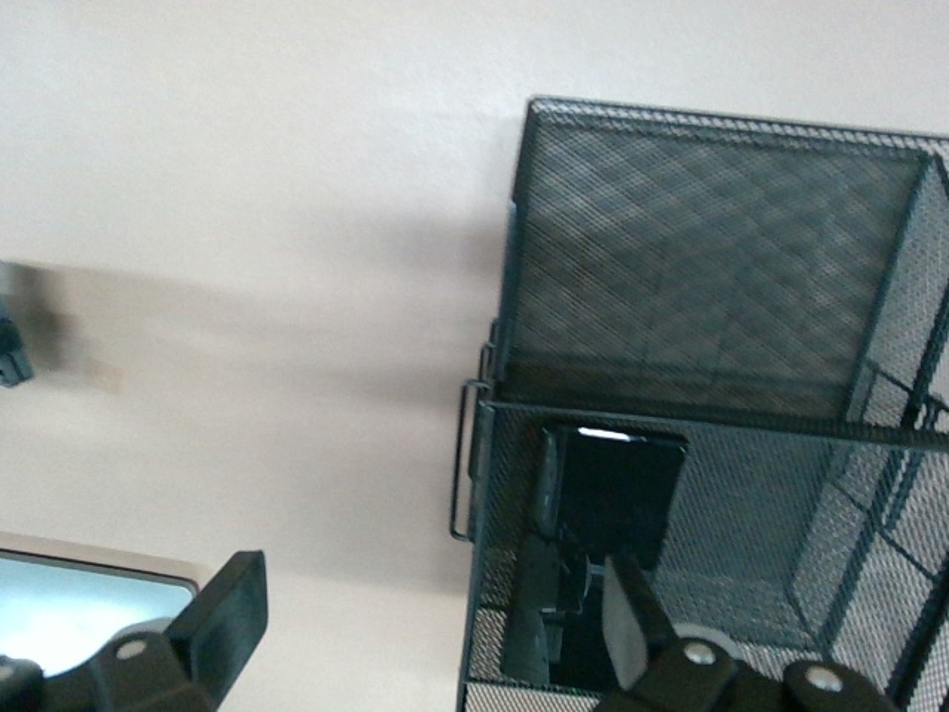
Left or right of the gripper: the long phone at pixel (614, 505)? right
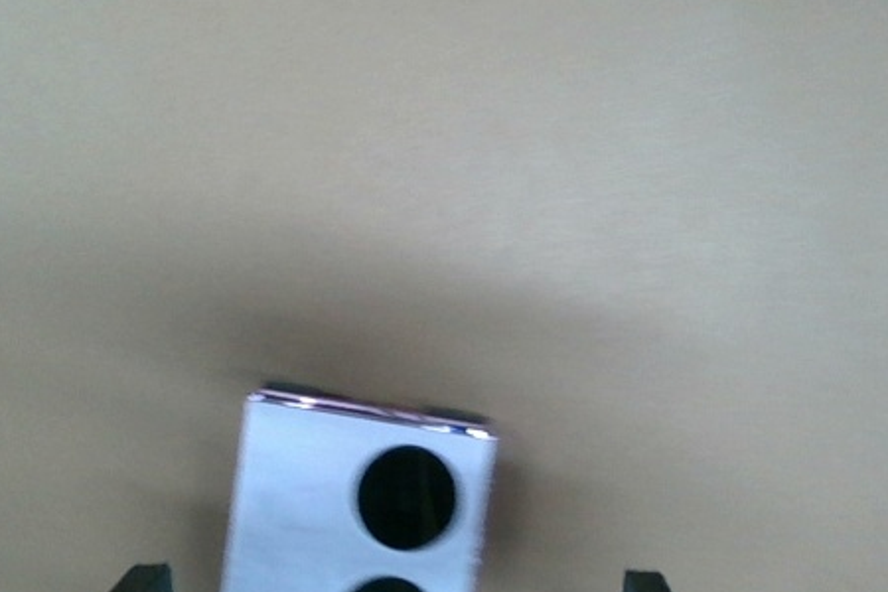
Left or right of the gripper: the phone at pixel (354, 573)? left
